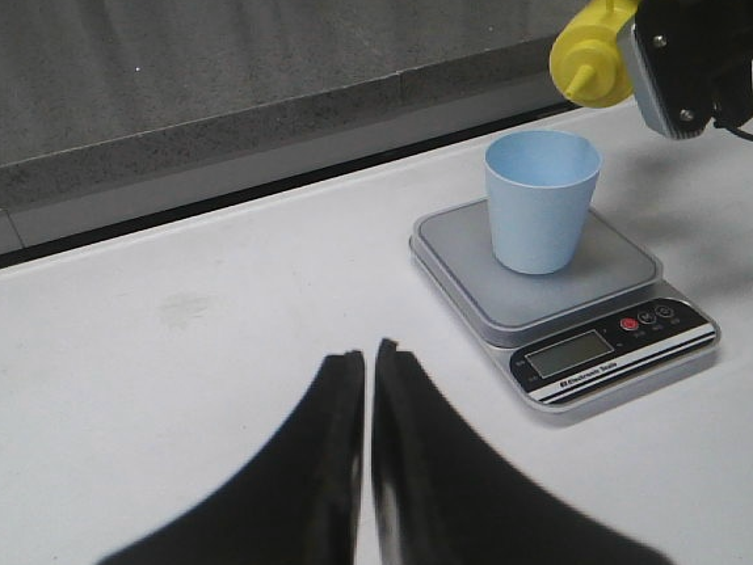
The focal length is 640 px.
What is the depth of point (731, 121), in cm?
40.1
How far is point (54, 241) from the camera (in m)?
0.595
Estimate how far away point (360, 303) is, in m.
0.505
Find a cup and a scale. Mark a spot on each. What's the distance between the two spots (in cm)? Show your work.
Cup: pixel (541, 171), depth ≈ 46.1 cm
Scale: pixel (590, 334), depth ≈ 43.1 cm
Gap across the image ≈ 11.6 cm
Depth gap = 46.1 - 43.1 = 3.0 cm
Total distance = √(gap across the image² + depth gap²) = √(11.6² + 3.0²) = 12.0 cm
